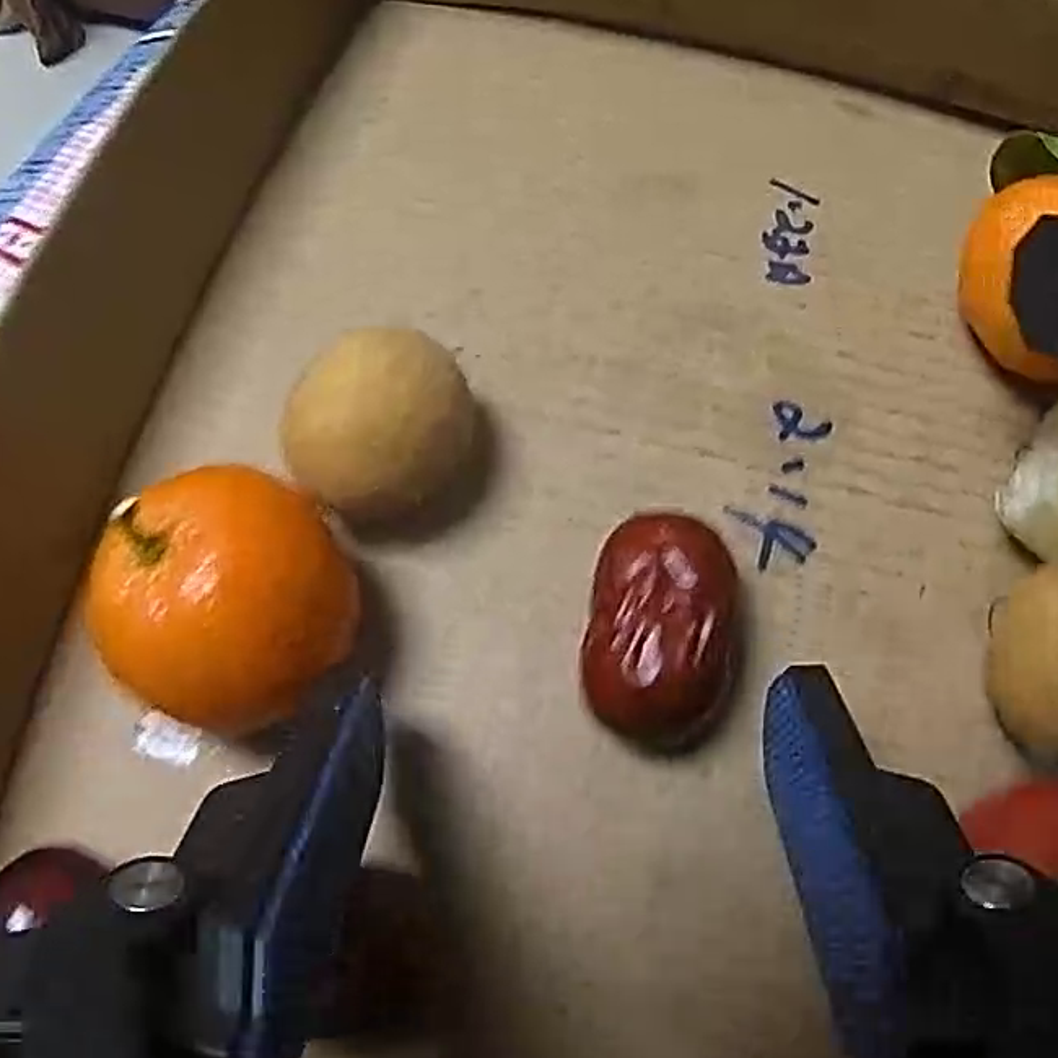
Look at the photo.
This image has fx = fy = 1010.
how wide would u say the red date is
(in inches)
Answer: 0.8 inches.
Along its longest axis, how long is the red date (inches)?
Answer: 1.2 inches.
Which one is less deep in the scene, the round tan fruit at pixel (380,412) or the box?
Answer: The round tan fruit.
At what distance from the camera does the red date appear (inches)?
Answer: 4.9 inches.
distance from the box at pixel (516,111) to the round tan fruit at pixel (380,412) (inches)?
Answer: 3.1 inches.
